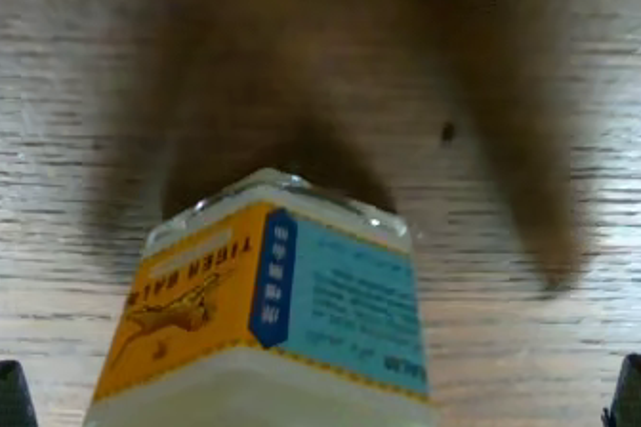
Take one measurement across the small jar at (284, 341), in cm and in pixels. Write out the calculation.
Actual size ~ 3.7 cm
Endpoints: (113, 341), (422, 341)
Apparent size = 422 - 113 = 309 px
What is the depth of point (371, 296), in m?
0.07
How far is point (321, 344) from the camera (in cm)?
6.6
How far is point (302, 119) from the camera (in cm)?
8.4
